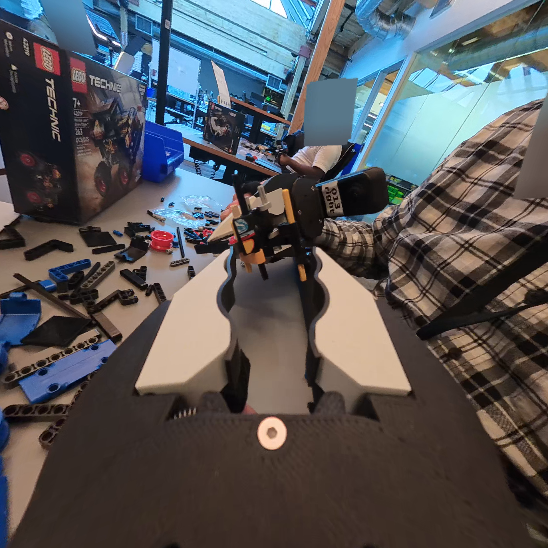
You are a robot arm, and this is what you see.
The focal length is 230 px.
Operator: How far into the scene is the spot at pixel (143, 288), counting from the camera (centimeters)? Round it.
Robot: 27 centimeters
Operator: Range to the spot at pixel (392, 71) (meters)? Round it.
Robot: 4.05 meters
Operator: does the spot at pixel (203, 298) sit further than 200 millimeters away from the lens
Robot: No
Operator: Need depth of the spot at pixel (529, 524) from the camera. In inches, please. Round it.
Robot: 8 inches
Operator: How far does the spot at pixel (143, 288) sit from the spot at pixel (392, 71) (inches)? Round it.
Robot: 223 inches
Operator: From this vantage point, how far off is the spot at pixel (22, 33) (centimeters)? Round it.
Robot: 22 centimeters
